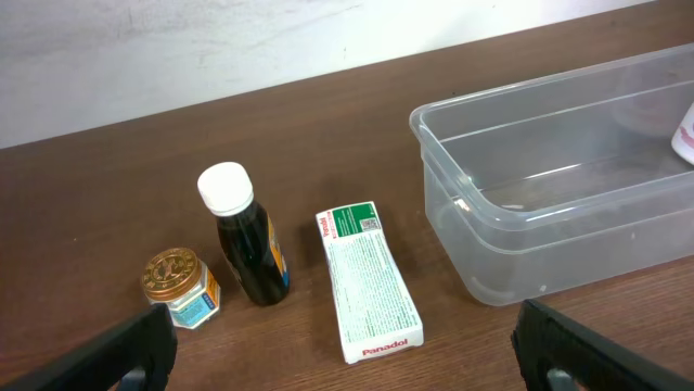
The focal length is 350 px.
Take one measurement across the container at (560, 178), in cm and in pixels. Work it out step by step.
Physical size ≈ 15.6 cm
Edge pixels: (548, 77), (594, 281)
Size in the image = √((594 − 548)² + (281 − 77)²) = 209 px
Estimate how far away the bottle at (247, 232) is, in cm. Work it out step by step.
Physical size ≈ 3.5 cm
Edge pixels: (221, 243), (271, 223)
Size in the image = √((271 − 221)² + (243 − 223)²) = 54 px
Distance from the camera = focal length × physical size ÷ size in the image = 350 × 3.5 ÷ 54 = 22.7 cm
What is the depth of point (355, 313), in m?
0.228
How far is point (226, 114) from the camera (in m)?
0.535
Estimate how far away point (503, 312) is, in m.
0.244
